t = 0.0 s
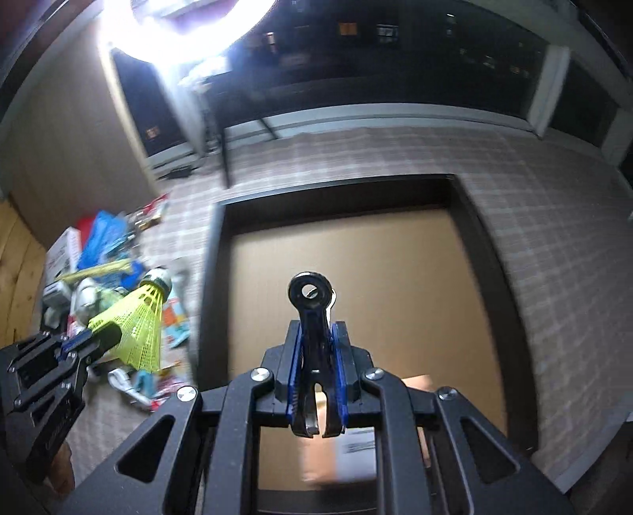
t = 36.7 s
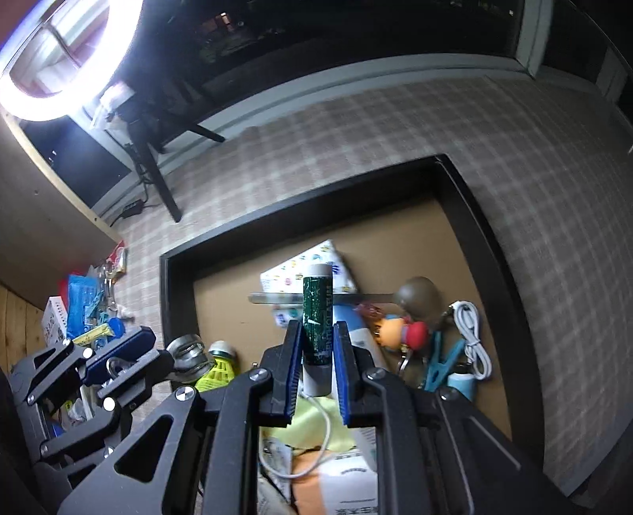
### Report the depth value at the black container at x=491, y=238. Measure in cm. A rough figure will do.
about 16cm

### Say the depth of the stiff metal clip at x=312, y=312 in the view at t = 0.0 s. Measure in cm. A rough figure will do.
about 10cm

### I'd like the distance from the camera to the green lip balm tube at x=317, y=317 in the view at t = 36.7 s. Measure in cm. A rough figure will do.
about 12cm

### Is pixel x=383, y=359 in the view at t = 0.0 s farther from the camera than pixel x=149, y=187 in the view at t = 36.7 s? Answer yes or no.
no

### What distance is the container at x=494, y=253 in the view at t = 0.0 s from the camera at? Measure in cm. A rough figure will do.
about 22cm

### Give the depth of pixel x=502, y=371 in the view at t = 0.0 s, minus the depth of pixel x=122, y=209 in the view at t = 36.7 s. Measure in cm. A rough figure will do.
-18cm

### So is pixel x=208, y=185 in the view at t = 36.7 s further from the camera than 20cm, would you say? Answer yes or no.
yes

